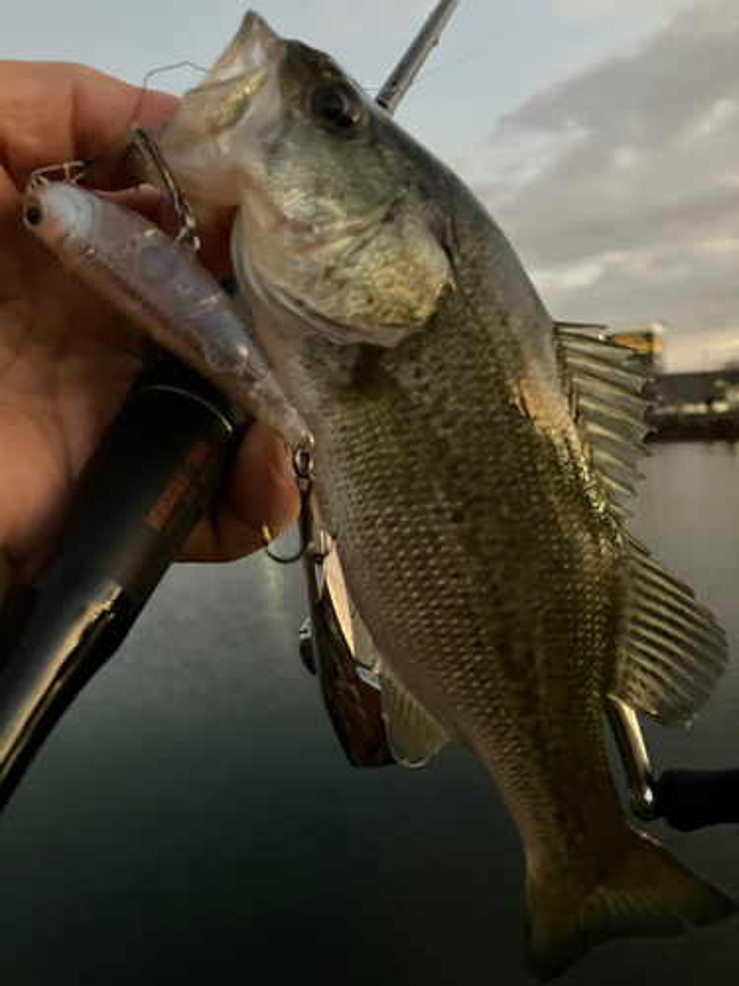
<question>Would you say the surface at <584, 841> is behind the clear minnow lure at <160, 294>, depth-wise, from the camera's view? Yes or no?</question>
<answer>yes</answer>
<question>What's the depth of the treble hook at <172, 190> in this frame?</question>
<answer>approx. 0.133 m</answer>
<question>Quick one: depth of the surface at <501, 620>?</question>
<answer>approx. 0.147 m</answer>
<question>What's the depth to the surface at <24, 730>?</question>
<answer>approx. 0.130 m</answer>
